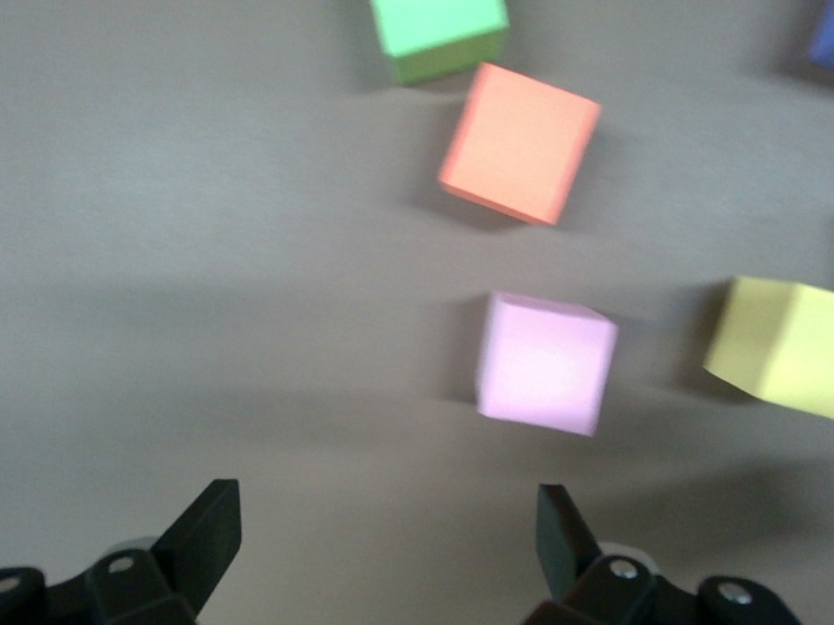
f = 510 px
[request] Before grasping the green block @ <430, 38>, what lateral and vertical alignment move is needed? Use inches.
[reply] 0.6 to the right, then 7.6 up
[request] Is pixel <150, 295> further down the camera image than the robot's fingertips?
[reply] no
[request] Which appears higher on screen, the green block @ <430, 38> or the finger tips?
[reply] the green block @ <430, 38>
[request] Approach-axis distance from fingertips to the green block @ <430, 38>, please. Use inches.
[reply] 4.1
